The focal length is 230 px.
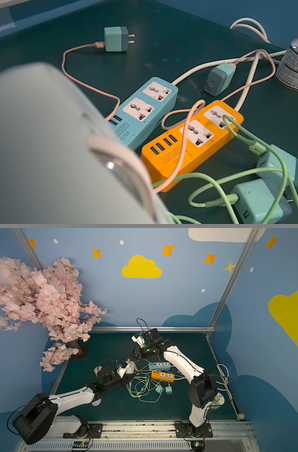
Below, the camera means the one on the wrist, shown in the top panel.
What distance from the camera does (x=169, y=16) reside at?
0.59 meters

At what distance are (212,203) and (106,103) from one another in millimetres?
195

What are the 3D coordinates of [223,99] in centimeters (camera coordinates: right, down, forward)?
(11.9, -1.7, 37.6)

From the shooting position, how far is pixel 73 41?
448mm

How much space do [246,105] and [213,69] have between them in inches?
3.13

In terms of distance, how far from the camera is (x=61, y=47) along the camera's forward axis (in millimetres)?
429

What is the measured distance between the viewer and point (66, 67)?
0.39m

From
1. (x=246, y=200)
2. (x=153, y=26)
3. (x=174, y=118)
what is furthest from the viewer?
(x=153, y=26)

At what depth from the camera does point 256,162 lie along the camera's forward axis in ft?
1.00

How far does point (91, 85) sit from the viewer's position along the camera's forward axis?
36.5 centimetres

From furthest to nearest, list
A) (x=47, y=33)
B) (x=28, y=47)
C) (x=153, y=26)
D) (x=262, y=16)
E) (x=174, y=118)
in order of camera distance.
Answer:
(x=262, y=16) > (x=153, y=26) > (x=47, y=33) > (x=28, y=47) > (x=174, y=118)

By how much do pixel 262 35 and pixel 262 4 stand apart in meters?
0.07

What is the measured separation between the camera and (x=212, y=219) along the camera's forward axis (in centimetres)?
24.5

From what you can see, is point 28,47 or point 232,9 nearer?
point 28,47

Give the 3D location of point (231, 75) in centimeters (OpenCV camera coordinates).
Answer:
(13.3, -5.6, 38.2)

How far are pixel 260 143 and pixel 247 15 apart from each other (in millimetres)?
423

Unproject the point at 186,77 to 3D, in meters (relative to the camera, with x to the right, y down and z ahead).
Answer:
(0.065, -0.058, 0.415)

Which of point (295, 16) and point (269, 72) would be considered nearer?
point (269, 72)

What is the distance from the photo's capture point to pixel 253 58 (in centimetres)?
47.7

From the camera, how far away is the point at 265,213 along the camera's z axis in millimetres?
233

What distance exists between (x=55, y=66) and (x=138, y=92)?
0.561 ft

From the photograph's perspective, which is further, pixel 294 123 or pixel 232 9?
pixel 232 9

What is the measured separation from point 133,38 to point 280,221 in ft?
1.28
